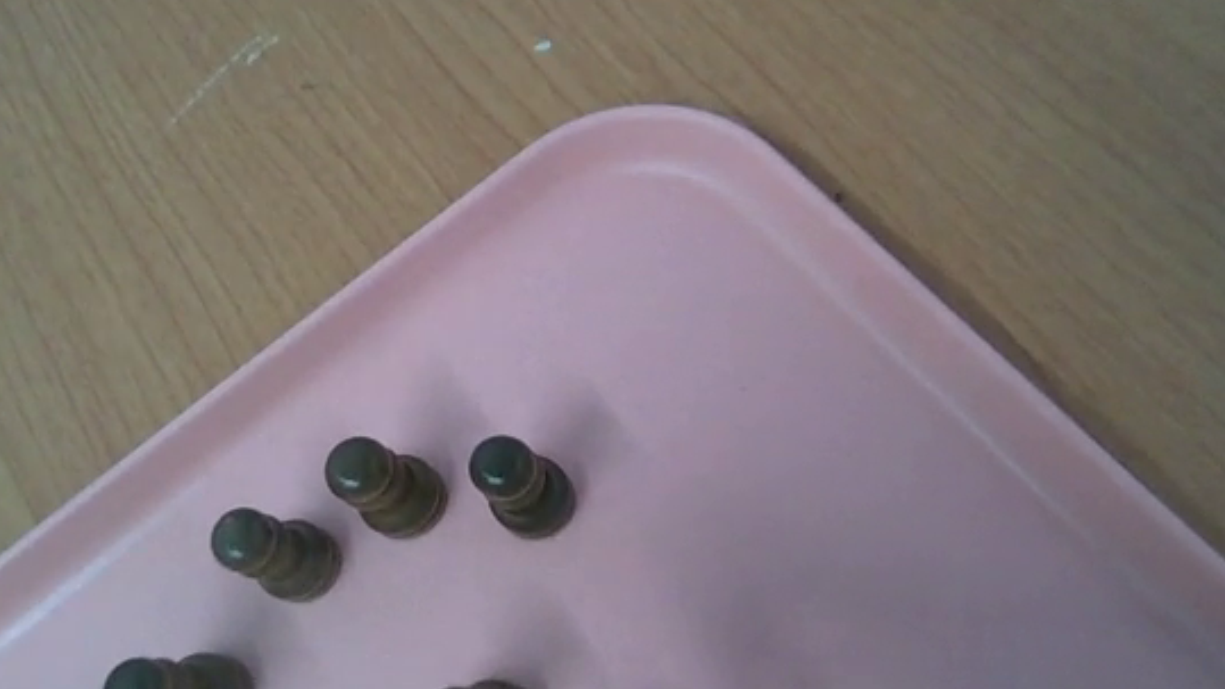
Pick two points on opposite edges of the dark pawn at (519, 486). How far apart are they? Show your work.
Physical size ≈ 1.3 cm
Edge pixels: (494, 512), (546, 460)
Size in the image = √((546 - 494)² + (512 - 460)²) = 74 px
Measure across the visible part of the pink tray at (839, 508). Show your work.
Physical size ≈ 20.9 cm
Edge pixels: (19, 545), (1203, 545)
Size in the image = 1203 - 19 = 1184 px
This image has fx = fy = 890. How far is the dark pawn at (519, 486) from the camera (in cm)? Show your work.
Depth = focal length · physical size / size in the image = 890 · 1.3 / 74 = 15.6 cm
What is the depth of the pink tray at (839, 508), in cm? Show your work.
Depth = focal length · physical size / size in the image = 890 · 20.9 / 1184 = 15.7 cm
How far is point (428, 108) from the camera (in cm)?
20.6
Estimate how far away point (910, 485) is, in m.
0.16
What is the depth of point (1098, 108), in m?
0.17
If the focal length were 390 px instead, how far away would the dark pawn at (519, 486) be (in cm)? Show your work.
Depth = focal length · physical size / size in the image = 390 · 1.3 / 74 = 6.9 cm
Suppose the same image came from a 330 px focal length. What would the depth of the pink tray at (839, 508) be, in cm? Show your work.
Depth = focal length · physical size / size in the image = 330 · 20.9 / 1184 = 5.8 cm
